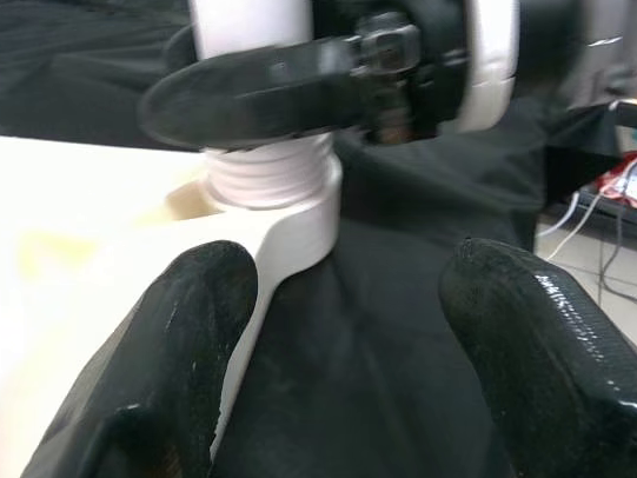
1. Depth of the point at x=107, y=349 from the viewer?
Around 6.3 centimetres
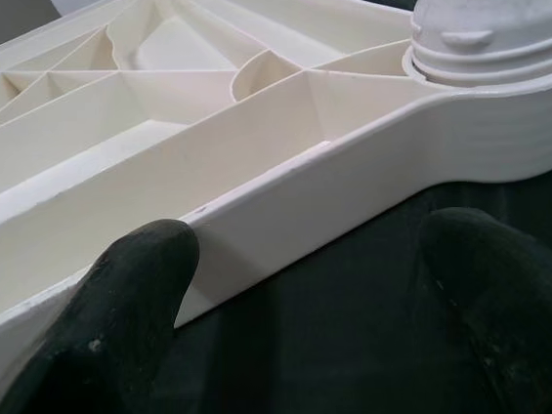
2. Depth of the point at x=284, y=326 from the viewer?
Around 11.1 centimetres
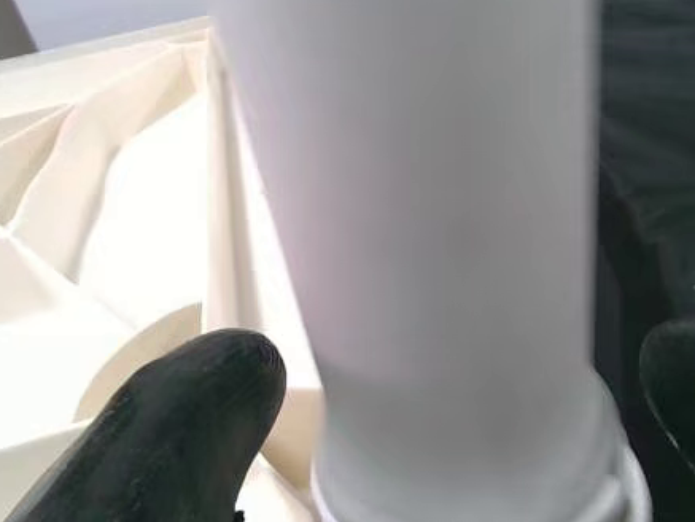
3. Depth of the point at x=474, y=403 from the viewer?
Around 7.4 centimetres
